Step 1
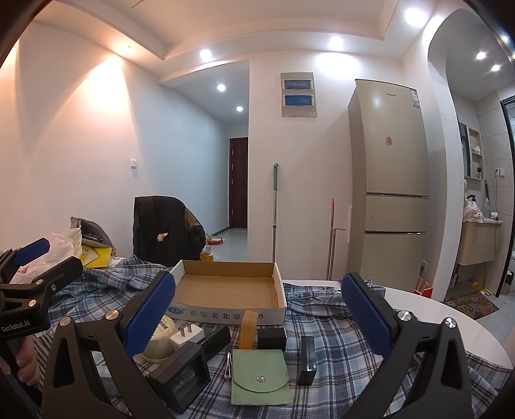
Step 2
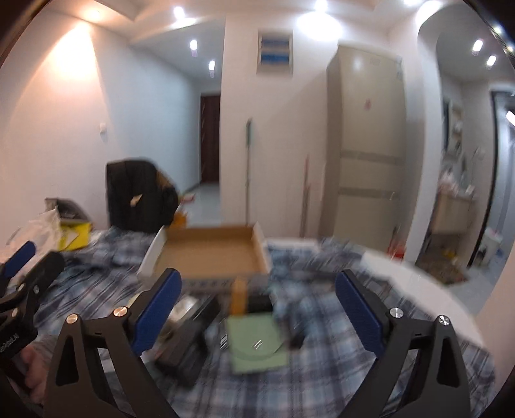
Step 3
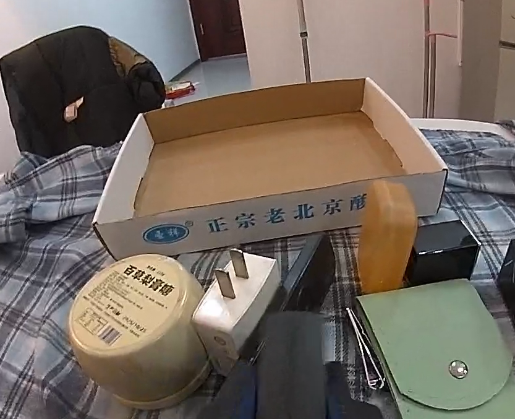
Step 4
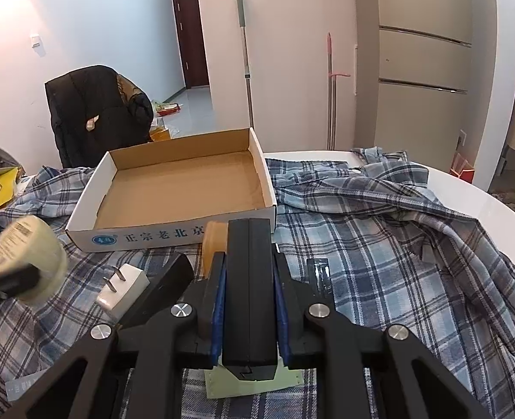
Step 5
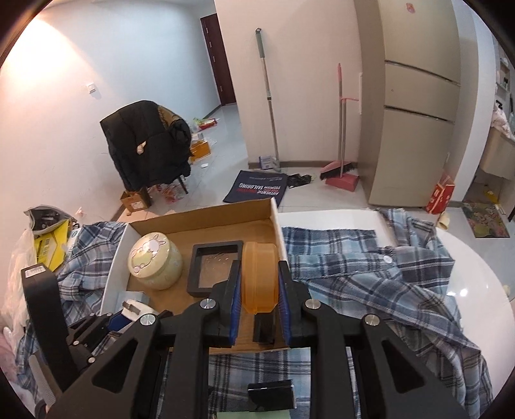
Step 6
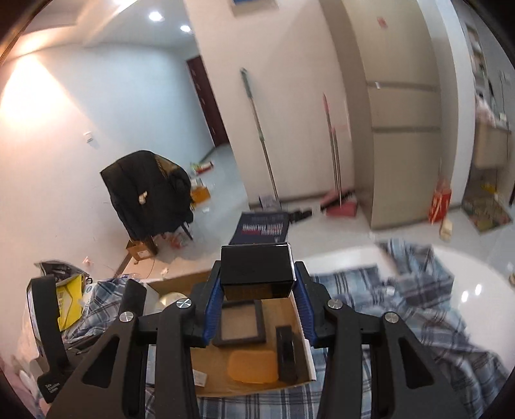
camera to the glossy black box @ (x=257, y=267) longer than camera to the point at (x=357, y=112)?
No
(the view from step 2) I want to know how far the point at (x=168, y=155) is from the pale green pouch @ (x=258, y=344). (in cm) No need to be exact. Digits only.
337
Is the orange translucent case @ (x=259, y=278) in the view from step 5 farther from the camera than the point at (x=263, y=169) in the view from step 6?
No
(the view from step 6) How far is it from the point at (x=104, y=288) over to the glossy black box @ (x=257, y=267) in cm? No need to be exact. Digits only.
44
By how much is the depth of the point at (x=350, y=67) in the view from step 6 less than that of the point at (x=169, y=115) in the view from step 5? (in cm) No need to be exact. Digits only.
30
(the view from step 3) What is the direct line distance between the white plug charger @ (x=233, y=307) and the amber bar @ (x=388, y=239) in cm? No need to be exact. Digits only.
8
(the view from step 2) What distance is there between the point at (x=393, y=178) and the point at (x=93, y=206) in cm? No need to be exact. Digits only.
264
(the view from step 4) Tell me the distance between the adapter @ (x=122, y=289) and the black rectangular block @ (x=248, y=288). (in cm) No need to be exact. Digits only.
13
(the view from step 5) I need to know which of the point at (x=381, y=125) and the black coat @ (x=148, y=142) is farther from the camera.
black coat @ (x=148, y=142)
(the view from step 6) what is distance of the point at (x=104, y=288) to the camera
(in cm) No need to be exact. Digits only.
33
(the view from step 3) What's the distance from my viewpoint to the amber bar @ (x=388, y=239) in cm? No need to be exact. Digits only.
18
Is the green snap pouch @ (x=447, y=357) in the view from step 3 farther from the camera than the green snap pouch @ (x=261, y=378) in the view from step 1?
No
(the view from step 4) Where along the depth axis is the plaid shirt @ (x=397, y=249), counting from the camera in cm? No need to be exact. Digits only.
25
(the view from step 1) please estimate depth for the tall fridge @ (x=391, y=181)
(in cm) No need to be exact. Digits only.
106
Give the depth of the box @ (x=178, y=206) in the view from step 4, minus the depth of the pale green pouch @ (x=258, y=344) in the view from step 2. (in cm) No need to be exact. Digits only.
10
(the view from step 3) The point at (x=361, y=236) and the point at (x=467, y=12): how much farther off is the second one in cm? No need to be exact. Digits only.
101
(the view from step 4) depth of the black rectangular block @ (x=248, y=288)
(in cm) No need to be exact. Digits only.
10
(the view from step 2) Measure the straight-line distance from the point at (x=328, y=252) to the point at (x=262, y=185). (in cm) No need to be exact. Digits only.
138
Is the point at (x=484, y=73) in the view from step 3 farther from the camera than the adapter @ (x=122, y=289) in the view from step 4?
Yes
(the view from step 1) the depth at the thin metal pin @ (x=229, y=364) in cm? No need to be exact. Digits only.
21
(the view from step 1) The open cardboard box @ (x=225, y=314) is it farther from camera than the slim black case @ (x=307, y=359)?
Yes
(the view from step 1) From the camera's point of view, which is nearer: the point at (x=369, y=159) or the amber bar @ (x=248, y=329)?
amber bar @ (x=248, y=329)
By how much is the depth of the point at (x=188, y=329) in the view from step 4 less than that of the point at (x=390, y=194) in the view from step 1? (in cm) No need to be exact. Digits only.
100
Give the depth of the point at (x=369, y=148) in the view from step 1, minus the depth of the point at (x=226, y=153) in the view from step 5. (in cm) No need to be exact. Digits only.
-103
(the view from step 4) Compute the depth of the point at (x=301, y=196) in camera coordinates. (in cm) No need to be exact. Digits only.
33
